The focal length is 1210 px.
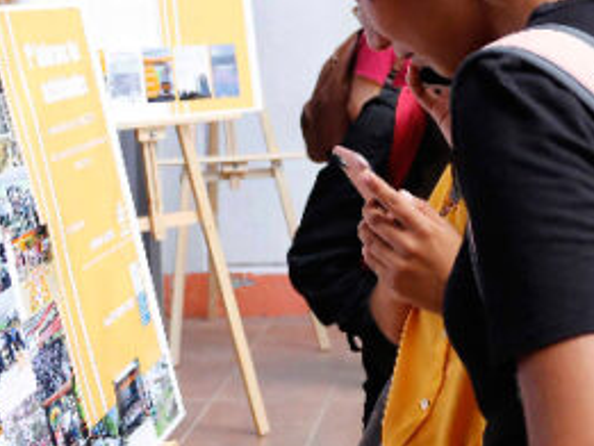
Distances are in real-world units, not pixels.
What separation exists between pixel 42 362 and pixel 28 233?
0.21 metres

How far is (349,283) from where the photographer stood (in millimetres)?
2017

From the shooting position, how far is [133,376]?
2294mm

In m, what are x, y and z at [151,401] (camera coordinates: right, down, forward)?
(-0.27, 0.34, 2.35)

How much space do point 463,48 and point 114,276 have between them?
1325 millimetres

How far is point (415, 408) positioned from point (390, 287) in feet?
0.46

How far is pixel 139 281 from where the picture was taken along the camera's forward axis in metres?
2.43

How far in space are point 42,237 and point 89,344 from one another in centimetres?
22

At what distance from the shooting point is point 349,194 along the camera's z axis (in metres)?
2.05

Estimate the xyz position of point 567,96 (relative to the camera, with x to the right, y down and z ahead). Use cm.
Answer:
(20, -9, 87)

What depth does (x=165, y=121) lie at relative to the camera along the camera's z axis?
4443mm

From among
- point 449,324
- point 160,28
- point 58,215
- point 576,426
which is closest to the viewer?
point 576,426

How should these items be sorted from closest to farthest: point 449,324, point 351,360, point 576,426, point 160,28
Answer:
point 576,426 → point 449,324 → point 160,28 → point 351,360

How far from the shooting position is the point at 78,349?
2.08 meters

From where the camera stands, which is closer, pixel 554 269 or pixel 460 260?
pixel 554 269

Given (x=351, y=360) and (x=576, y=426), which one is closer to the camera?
(x=576, y=426)

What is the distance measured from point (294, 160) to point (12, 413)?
4.64 metres

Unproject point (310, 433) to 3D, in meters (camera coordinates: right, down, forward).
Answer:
(0.06, 0.82, 4.78)

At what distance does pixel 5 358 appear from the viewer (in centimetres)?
180

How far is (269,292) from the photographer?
21.3 ft

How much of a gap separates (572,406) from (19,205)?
50.9 inches

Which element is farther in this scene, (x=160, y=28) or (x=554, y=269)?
(x=160, y=28)

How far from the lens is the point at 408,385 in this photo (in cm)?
138
